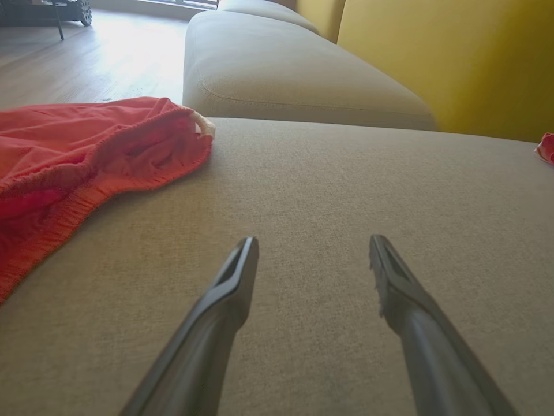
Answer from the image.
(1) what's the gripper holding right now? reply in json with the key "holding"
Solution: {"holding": null}
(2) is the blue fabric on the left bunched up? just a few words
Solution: it's red, not blue, and yes
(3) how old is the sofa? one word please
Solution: unknown
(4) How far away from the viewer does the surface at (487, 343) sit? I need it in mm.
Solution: about 133 mm
